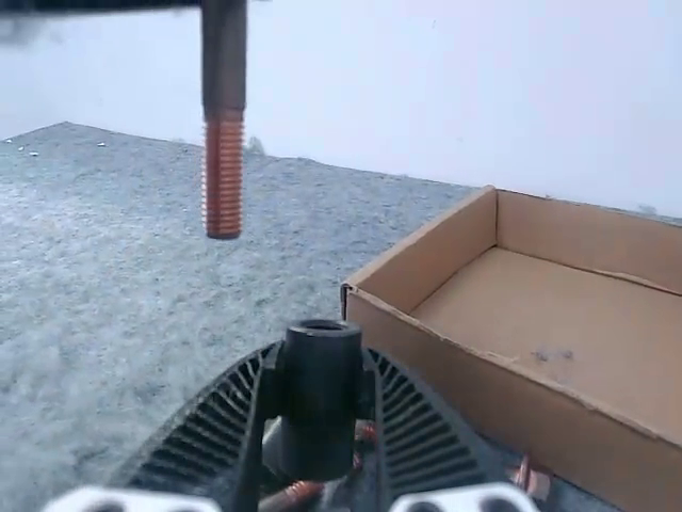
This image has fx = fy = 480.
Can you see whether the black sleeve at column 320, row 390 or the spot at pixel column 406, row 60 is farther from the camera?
It would be the spot at pixel column 406, row 60.
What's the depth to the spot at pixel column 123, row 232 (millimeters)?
It's 372 millimeters away.
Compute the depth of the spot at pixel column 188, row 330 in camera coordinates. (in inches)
Roughly 10.2 inches.
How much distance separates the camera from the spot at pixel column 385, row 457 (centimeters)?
8.5 centimeters or so.
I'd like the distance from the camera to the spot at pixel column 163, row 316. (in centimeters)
Approximately 27.0 centimeters.
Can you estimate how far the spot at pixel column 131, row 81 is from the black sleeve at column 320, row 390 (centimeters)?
60.1 centimeters or so.
